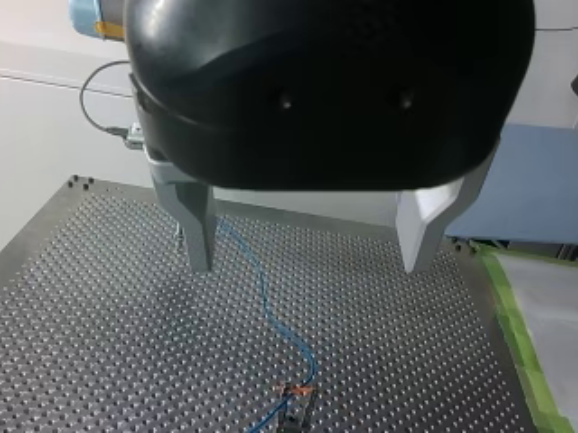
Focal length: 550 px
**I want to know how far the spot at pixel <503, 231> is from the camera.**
Approximately 112.4 centimeters.

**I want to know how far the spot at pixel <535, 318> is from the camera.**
Approximately 92.5 centimeters.

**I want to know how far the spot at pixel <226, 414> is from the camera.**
Approximately 64.2 centimeters.

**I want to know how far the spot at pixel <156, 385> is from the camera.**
Approximately 66.2 centimeters.

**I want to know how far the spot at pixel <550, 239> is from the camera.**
Approximately 111.4 centimeters.

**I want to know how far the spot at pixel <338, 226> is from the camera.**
Approximately 109.1 centimeters.

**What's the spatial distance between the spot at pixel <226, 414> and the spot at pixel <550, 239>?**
Approximately 78.0 centimeters.

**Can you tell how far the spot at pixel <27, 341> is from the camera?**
Approximately 68.9 centimeters.

